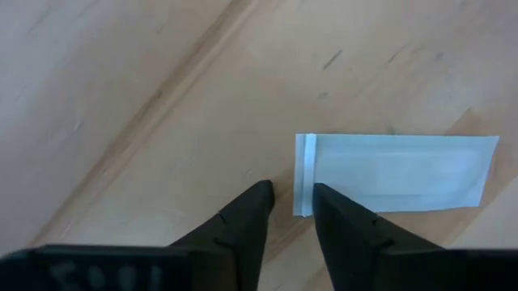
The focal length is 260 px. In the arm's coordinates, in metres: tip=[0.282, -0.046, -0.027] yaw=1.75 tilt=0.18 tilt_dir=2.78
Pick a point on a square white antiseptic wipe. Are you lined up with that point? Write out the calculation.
Square white antiseptic wipe: pixel (450, 161)
Going straight down, the gripper lands at: (285, 193)
Gap right in the picture ≈ 0.051 m
Gap up in the picture ≈ 0.018 m
Picture right, in the arm's axes = (cos(yaw), sin(yaw)) = (cos(1.75), sin(1.75)) = (-0.178, 0.984)
Picture up, in the arm's axes = (-sin(yaw), cos(yaw)) = (-0.984, -0.178)
Move = gap right × picture right + gap up × picture up = 0.051 × (-0.178, 0.984) + 0.018 × (-0.984, -0.178) = (-0.027, 0.047) m
Goal = tip + move = (0.282, -0.046) + (-0.027, 0.047) = (0.255, 0.001) m
Length of the move = √((-0.027)² + 0.047²) = 0.054 m
Lined up (within 0.02 m)? 0.054 ≥ 0.02, so no
